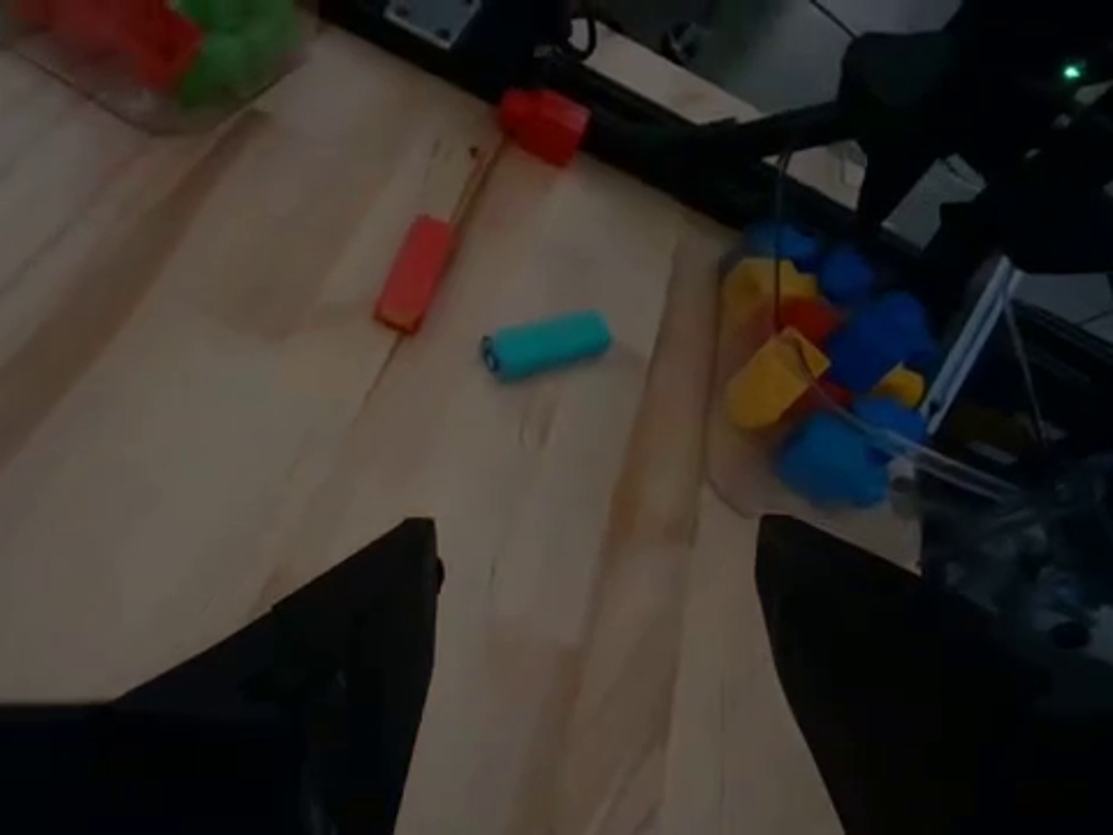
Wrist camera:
Relative to the camera, the blue block located at <845, 277> sits at a depth of 49.2 centimeters.
The width of the yellow block located at <768, 386> is 3.5 centimeters.
The estimated length of the yellow block located at <768, 386> is 6.3 centimeters.
The distance from the yellow block located at <768, 386> to the blue block located at <845, 277> is 12.7 centimeters.
